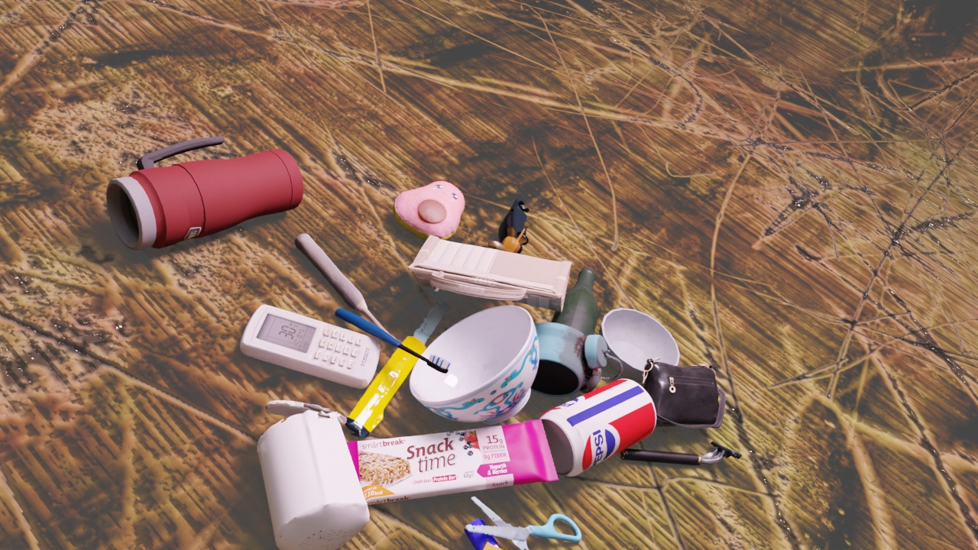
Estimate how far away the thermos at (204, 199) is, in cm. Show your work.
Edge pixels: (108, 215), (296, 162)
Physical span across the view ≈ 22.2 cm
Apparent span = √((296 − 108)² + (215 − 162)²) = 195 px
Focal length ≈ 700 px
Distance from the camera = focal length × physical span ÷ apparent span = 700 × 22.2 ÷ 195 = 79.7 cm
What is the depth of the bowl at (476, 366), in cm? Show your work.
Edge pixels: (411, 370), (537, 369)
Physical span across the view ≈ 13.1 cm
Apparent span = √((537 − 411)² + (370 − 369)²) = 126 px
Distance from the camera = focal length × physical span ÷ apparent span = 700 × 13.1 ÷ 126 = 72.8 cm
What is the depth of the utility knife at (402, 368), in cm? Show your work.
Edge pixels: (444, 303), (355, 433)
Physical span across the view ≈ 17.0 cm
Apparent span = √((444 − 355)² + (433 − 303)²) = 158 px
Distance from the camera = focal length × physical span ÷ apparent span = 700 × 17.0 ÷ 158 = 75.3 cm
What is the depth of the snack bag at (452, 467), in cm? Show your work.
Edge pixels: (356, 474), (550, 450)
Physical span across the view ≈ 18.6 cm
Apparent span = √((550 − 356)² + (474 − 450)²) = 195 px
Distance from the camera = focal length × physical span ÷ apparent span = 700 × 18.6 ÷ 195 = 66.8 cm
